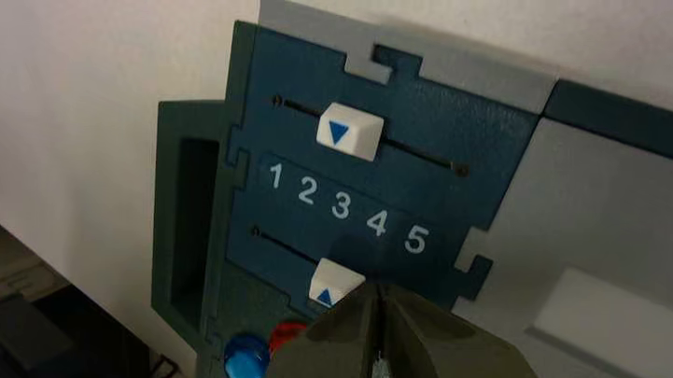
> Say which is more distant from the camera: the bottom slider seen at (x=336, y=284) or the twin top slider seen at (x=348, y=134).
bottom slider
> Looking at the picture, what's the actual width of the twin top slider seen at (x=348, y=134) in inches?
0.8
